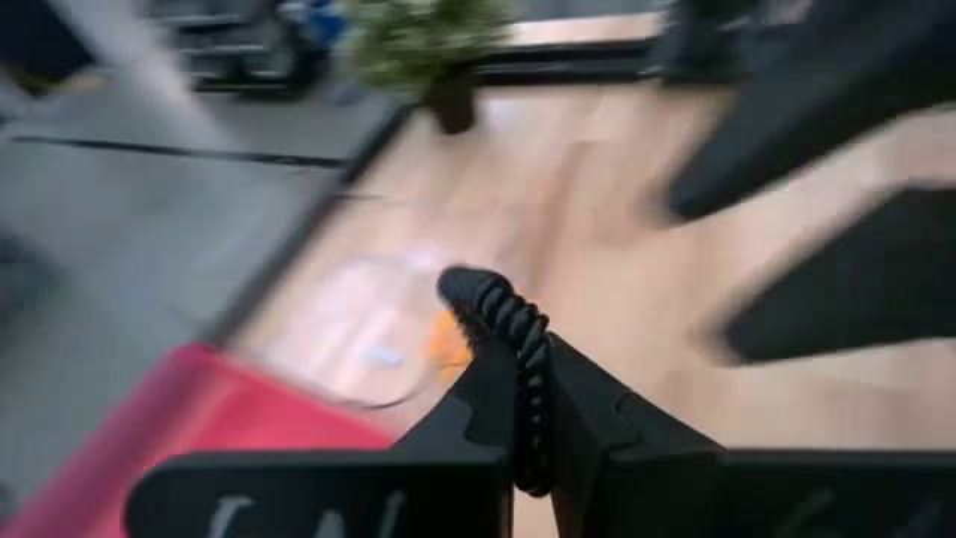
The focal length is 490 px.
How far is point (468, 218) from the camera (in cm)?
50.4
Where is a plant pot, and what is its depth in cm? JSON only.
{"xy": [450, 96], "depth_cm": 57.0}
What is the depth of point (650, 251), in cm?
42.0
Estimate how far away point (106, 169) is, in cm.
288.8
